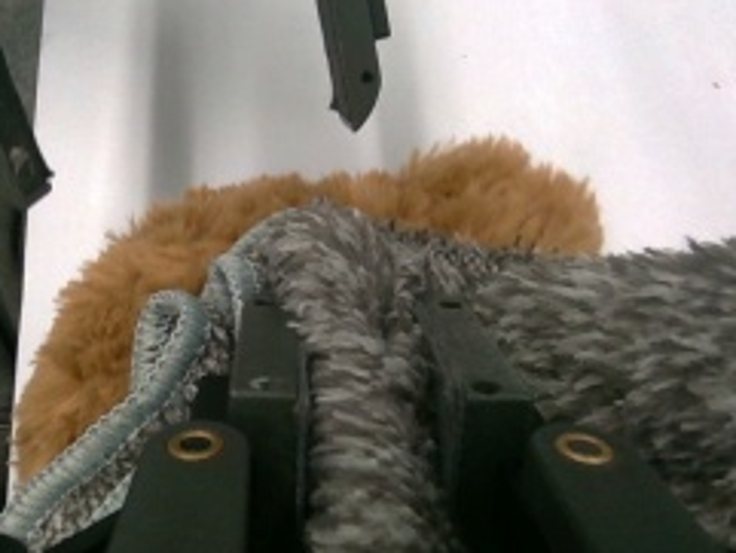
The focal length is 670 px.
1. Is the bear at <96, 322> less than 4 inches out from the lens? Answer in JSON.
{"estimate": false}
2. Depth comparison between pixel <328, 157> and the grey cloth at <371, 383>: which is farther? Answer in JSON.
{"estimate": "pixel <328, 157>"}
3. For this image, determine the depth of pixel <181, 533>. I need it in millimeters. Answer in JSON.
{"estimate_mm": 55}
